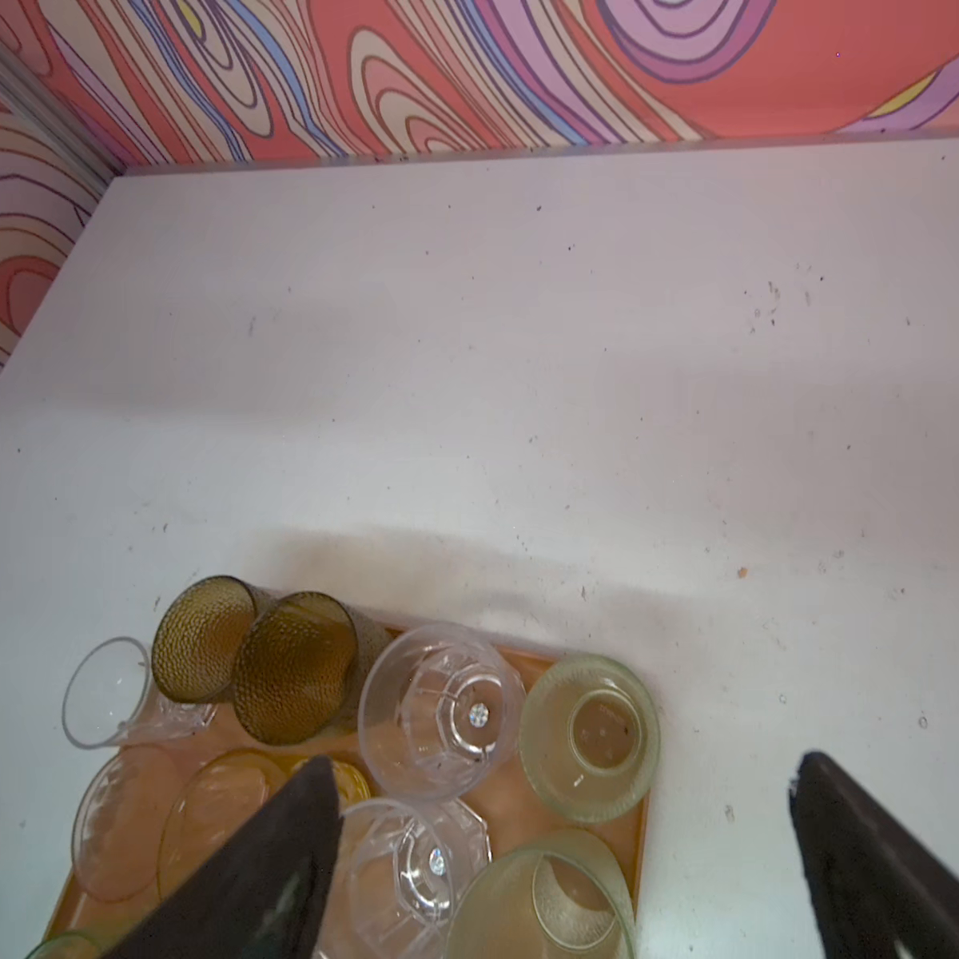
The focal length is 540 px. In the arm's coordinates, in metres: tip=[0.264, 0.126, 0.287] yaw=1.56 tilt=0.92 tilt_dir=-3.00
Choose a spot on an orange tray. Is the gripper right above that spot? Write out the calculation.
Orange tray: pixel (517, 817)
Spot straight below the gripper: (636, 755)
Offset right in the picture ≈ -0.077 m
Offset up in the picture ≈ -0.033 m
Picture right, in the arm's axes = (cos(yaw), sin(yaw)) = (cos(1.56), sin(1.56)) = (0.011, 1.000)
Picture up, in the arm's axes = (-sin(yaw), cos(yaw)) = (-1.000, 0.011)
Move = offset right × picture right + offset up × picture up = -0.077 × (0.011, 1.000) + (-0.033) × (-1.000, 0.011) = (0.032, -0.077) m
Target = tip + move = (0.264, 0.126) + (0.032, -0.077) = (0.296, 0.049) m
Distance to move = √(0.032² + (-0.077)²) = 0.083 m
Lined up (within 0.02 m)? 0.083 ≥ 0.02, so no
